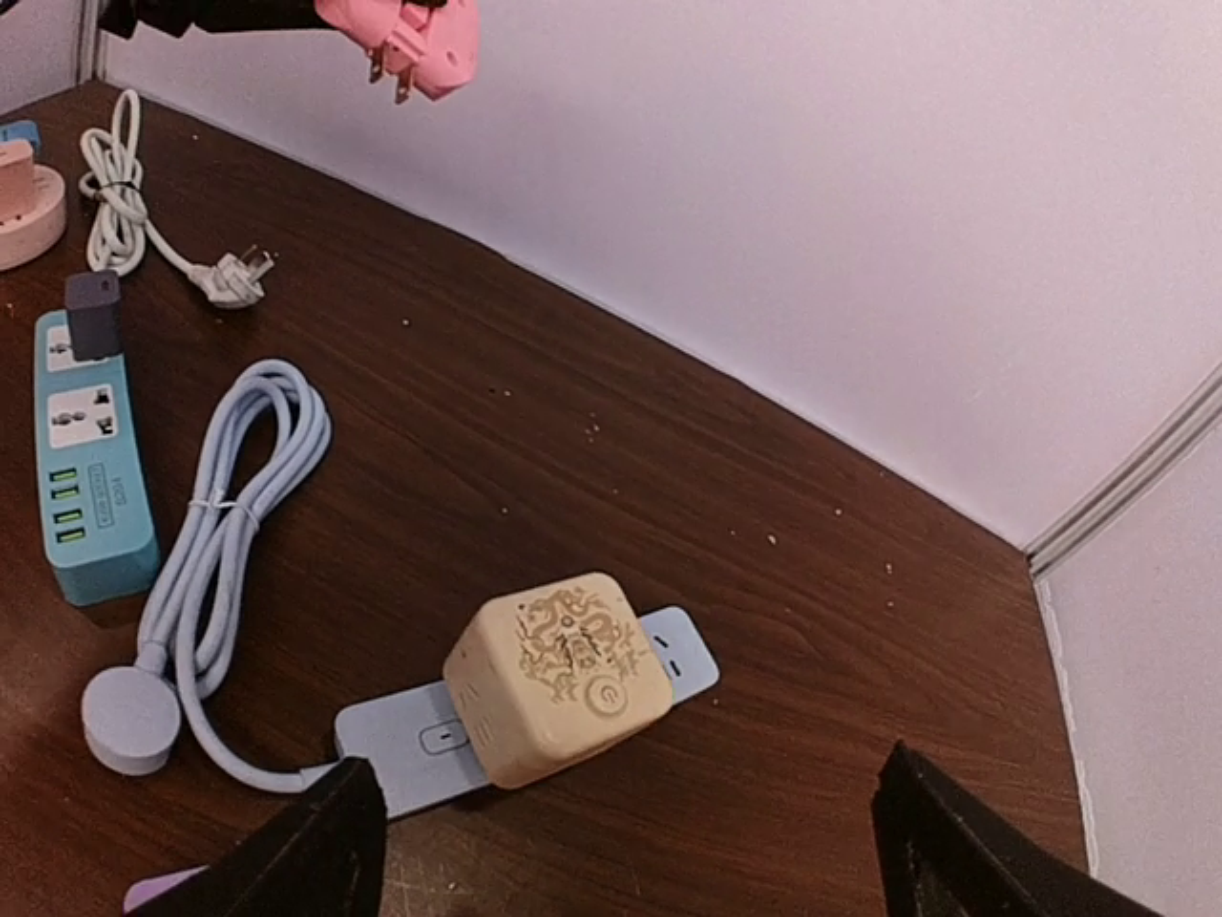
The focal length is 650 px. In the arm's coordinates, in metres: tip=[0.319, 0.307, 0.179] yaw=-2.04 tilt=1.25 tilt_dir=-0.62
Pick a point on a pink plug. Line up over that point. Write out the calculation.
Pink plug: pixel (422, 46)
Going straight down, the gripper lands at: (453, 899)
Error right in the picture ≈ -0.090 m
Error up in the picture ≈ 0.191 m
Picture right, in the arm's axes = (cos(yaw), sin(yaw)) = (cos(-2.04), sin(-2.04)) = (-0.452, -0.892)
Picture up, in the arm's axes = (-sin(yaw), cos(yaw)) = (0.892, -0.452)
Move = error right × picture right + error up × picture up = -0.090 × (-0.452, -0.892) + 0.191 × (0.892, -0.452) = (0.211, -0.006) m
Target = tip + move = (0.319, 0.307) + (0.211, -0.006) = (0.530, 0.301) m
Distance to move = √(0.211² + (-0.006)²) = 0.211 m
Lined up to begin with (within 0.02 m)? 0.211 ≥ 0.02, so no
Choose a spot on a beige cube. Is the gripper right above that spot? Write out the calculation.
Beige cube: pixel (554, 669)
Going straight down, the gripper lands at: (453, 899)
Error right in the picture ≈ 0.010 m
Error up in the picture ≈ 0.066 m
Picture right, in the arm's axes = (cos(yaw), sin(yaw)) = (cos(-2.04), sin(-2.04)) = (-0.452, -0.892)
Picture up, in the arm's axes = (-sin(yaw), cos(yaw)) = (0.892, -0.452)
Move = error right × picture right + error up × picture up = 0.010 × (-0.452, -0.892) + 0.066 × (0.892, -0.452) = (0.054, -0.039) m
Target = tip + move = (0.319, 0.307) + (0.054, -0.039) = (0.373, 0.268) m
Distance to move = √(0.054² + (-0.039)²) = 0.067 m
Lined up (within 0.02 m)? 0.067 ≥ 0.02, so no
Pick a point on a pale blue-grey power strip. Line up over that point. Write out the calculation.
Pale blue-grey power strip: pixel (100, 539)
Going straight down, the gripper lands at: (453, 899)
Error right in the picture ≈ -0.169 m
Error up in the picture ≈ 0.092 m
Picture right, in the arm's axes = (cos(yaw), sin(yaw)) = (cos(-2.04), sin(-2.04)) = (-0.452, -0.892)
Picture up, in the arm's axes = (-sin(yaw), cos(yaw)) = (0.892, -0.452)
Move = error right × picture right + error up × picture up = -0.169 × (-0.452, -0.892) + 0.092 × (0.892, -0.452) = (0.158, 0.109) m
Target = tip + move = (0.319, 0.307) + (0.158, 0.109) = (0.477, 0.416) m
Distance to move = √(0.158² + 0.109²) = 0.192 m
Lined up to begin with (within 0.02 m)? 0.192 ≥ 0.02, so no
